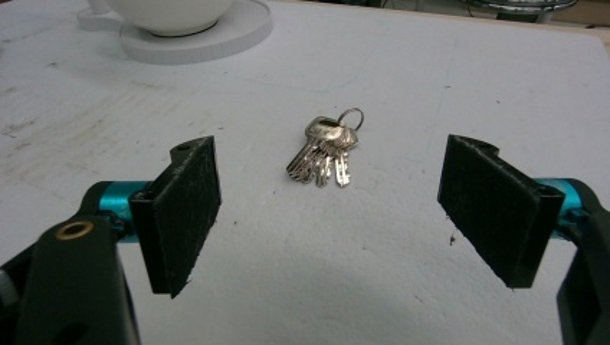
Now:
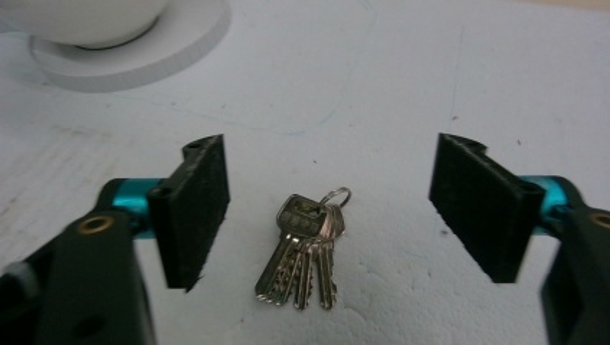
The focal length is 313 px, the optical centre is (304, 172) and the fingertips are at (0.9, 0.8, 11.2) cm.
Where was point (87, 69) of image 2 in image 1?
[160, 47]
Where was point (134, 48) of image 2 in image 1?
[197, 37]
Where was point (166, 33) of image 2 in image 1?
[222, 30]
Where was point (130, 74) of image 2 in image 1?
[194, 51]
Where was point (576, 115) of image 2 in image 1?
[544, 89]
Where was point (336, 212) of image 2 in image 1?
[350, 132]
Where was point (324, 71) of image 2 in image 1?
[345, 58]
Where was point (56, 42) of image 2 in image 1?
[139, 26]
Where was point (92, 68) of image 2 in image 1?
[164, 46]
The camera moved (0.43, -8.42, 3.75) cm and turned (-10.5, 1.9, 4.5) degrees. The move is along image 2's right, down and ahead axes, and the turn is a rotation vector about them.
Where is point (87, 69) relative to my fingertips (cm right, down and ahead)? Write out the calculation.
In image 1: (160, 47)
Lens distortion: small
Corrected for the turn = (160, 47) rotated by (10.5, -1.9, -4.5) degrees = (120, -15)
Disparity in y = -15 − 69 = -84 px
Pixels from centre = -15 − 172 = -187 px
Depth = (focal length × move down − pixels from centre × move ahead) ÷ disparity = (313 × (-8.42) − (-187) × 3.75) ÷ (-84) = (-2635.46 − (-701.25)) ÷ (-84) = -1934.21 ÷ (-84) = 23.0 cm
Right of the camera ≈ -16.1 cm
Down from the camera ≈ -7.7 cm
Offset = (right, down, depth) − fingertips = (-16.1, -7.7, 23.0) − (0.9, 0.8, 11.2) = (-17.0, -8.5, 11.8) cm
Between the fingers? no
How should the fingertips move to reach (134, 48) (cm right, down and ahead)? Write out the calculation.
In image 1: (197, 37)
Lens distortion: small
Corrected for the turn = (197, 37) rotated by (10.5, -1.9, -4.5) degrees = (160, -29)
Disparity in y = -29 − 48 = -77 px
Pixels from centre = -29 − 172 = -201 px
Depth = (focal length × move down − pixels from centre × move ahead) ÷ disparity = (313 × (-8.42) − (-201) × 3.75) ÷ (-77) = (-2635.46 − (-753.75)) ÷ (-77) = -1881.71 ÷ (-77) = 24.4 cm
Right of the camera ≈ -13.3 cm
Down from the camera ≈ -9.9 cm
Offset = (right, down, depth) − fingertips = (-13.3, -9.9, 24.4) − (0.9, 0.8, 11.2) = (-14.2, -10.7, 13.2) cm
Between the fingers? no
